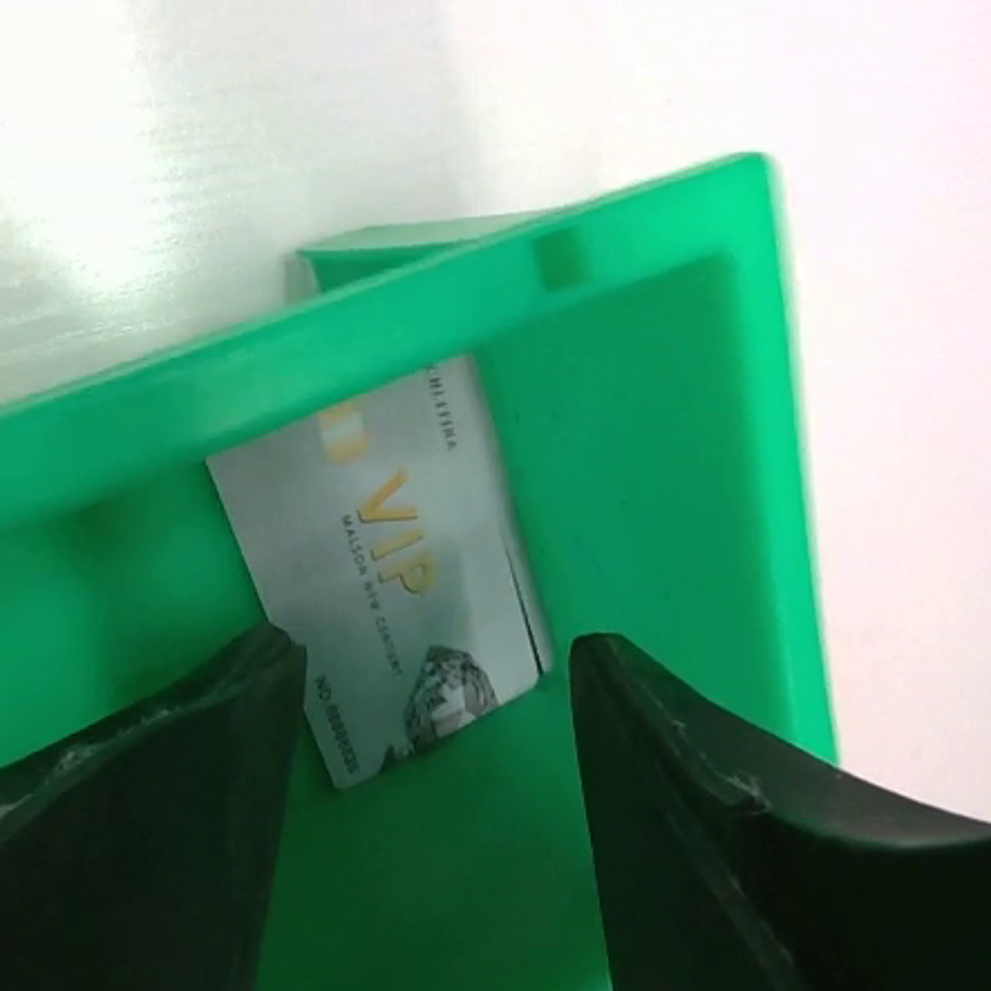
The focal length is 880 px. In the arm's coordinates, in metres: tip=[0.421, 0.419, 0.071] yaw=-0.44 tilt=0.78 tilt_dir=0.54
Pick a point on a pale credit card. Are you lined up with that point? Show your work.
Pale credit card: at (370, 508)
Spot straight below the gripper: (357, 585)
Gap right in the image ≈ 0.003 m
Gap up in the image ≈ 0.016 m
Image right, in the arm's axes = (cos(yaw), sin(yaw)) = (cos(-0.44), sin(-0.44)) = (0.905, -0.426)
Image up, in the arm's axes = (-sin(yaw), cos(yaw)) = (0.426, 0.905)
Move = gap right · image right + gap up · image up = 0.003 · (0.905, -0.426) + 0.016 · (0.426, 0.905) = (0.010, 0.013) m
Target = tip + move = (0.421, 0.419) + (0.010, 0.013) = (0.431, 0.432) m
Distance to move = √(0.010² + 0.013²) = 0.016 m
Lined up (within 0.02 m)? 0.016 < 0.02, so yes
